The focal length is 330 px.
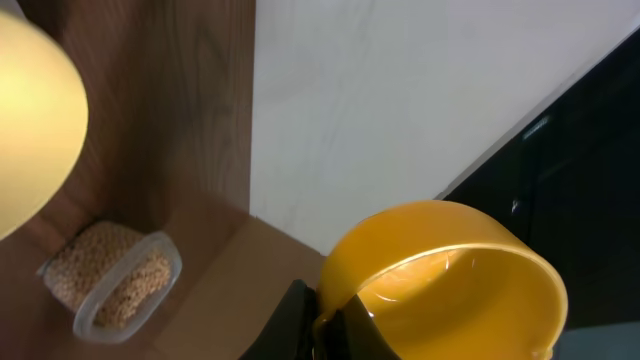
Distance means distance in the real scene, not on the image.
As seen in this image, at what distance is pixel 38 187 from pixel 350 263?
177 millimetres

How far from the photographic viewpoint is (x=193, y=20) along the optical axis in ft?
1.071

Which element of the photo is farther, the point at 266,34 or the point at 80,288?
the point at 266,34

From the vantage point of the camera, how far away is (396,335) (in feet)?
0.423

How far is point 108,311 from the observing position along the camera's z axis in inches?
14.33

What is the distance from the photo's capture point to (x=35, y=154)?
16.4 centimetres

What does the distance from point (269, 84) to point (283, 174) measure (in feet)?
0.804

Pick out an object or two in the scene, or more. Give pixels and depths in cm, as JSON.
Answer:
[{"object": "wall", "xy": [400, 91], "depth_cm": 41.9}, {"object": "scoop", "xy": [440, 270], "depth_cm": 12.6}]

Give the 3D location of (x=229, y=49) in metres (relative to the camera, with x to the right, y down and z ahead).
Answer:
(-0.119, -0.168, 0.416)

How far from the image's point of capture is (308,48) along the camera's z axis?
0.433 meters

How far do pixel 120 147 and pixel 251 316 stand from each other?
2.035 ft

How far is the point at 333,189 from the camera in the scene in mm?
675

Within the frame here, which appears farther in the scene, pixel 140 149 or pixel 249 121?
pixel 249 121

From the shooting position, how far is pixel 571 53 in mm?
301

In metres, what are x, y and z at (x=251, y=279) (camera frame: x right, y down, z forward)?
(-0.190, 0.267, 0.875)

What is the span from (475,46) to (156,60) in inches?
12.60

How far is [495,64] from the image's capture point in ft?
1.117

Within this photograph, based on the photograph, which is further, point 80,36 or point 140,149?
point 140,149
